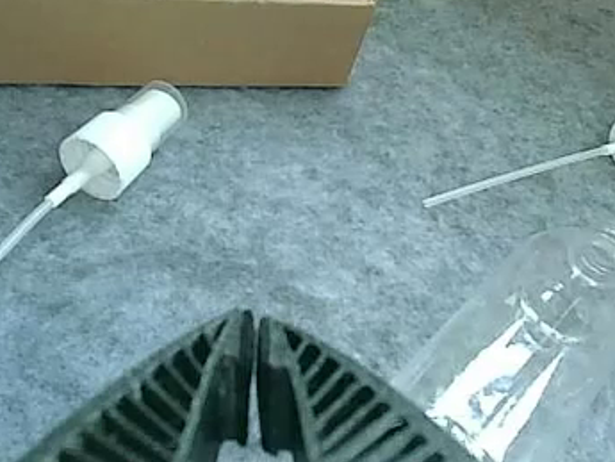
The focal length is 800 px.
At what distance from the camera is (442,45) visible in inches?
13.59

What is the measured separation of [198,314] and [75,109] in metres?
0.090

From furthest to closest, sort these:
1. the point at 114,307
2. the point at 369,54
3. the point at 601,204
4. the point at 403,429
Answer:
the point at 369,54 > the point at 601,204 > the point at 114,307 > the point at 403,429

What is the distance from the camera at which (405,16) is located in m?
0.352

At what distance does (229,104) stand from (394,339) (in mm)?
107

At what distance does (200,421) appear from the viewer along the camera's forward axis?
0.103 meters

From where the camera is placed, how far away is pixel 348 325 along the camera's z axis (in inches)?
9.42

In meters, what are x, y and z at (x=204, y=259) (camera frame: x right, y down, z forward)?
(-0.031, 0.009, 0.243)

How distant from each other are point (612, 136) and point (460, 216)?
0.084 metres

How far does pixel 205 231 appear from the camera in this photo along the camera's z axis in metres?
0.250

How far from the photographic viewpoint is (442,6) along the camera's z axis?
365 millimetres

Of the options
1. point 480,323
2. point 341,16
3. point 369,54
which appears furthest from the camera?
point 369,54

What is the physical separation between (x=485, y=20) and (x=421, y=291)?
16.7cm

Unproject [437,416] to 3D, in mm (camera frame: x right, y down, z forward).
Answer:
(36, 51, 226)

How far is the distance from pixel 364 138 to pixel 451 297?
7.2 centimetres

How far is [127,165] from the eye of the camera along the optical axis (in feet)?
0.785

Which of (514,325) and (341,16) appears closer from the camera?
(514,325)

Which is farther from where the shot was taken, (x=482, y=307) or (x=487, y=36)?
(x=487, y=36)

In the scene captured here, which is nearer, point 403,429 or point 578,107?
point 403,429

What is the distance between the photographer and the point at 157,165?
0.263 m

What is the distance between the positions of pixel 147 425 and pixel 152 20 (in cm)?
18.6

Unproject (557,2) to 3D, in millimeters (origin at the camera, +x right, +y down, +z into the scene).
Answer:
(123, -112, 389)

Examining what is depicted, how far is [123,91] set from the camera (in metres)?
0.281
